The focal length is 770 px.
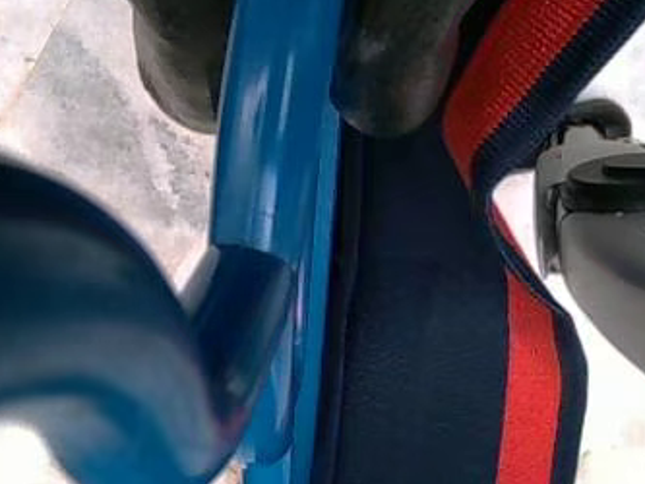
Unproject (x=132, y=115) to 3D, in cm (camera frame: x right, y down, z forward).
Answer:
(-19.4, -13.1, 78.0)

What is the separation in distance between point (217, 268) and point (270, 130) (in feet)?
0.043

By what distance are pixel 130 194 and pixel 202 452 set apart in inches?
30.25

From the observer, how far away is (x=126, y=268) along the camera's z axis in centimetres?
6.1

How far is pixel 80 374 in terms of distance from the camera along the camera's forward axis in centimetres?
5.9

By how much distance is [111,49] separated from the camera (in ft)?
2.499

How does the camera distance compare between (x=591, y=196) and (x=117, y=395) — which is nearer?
(x=117, y=395)

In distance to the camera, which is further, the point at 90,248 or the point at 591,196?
the point at 591,196

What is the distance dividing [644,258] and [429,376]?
0.256 metres

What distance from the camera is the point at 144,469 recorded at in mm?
64

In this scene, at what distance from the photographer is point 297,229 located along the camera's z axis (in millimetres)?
66

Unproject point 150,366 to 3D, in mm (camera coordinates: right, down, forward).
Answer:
(-14, 10, 62)

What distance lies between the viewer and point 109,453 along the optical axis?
6.3cm

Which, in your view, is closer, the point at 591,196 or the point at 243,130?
the point at 243,130

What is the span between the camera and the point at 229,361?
0.066 meters

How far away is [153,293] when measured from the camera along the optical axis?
6.2cm

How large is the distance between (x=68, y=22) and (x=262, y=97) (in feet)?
2.521

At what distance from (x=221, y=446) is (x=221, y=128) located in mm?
27

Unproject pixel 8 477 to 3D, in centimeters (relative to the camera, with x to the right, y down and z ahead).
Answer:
(-37.6, 28.1, 93.1)

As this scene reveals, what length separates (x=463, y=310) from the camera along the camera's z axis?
130mm
